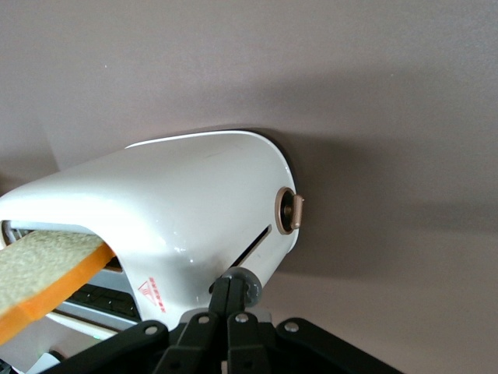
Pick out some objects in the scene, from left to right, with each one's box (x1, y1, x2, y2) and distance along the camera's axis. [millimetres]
1. yellow sponge: [0, 231, 114, 344], 193 mm
2. white toaster: [0, 131, 302, 330], 165 mm

